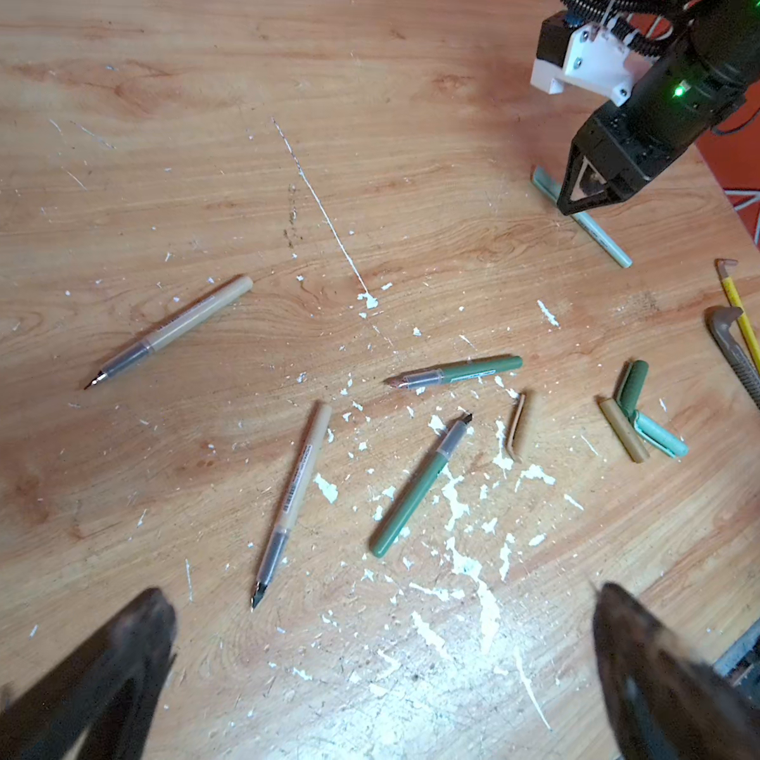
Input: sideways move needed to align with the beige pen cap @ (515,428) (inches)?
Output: right by 4.6 in
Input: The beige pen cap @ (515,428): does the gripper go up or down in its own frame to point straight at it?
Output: down
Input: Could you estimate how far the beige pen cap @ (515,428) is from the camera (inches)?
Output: approximately 13.6 in
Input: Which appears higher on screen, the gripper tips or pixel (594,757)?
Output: the gripper tips
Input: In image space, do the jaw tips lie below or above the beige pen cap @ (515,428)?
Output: below
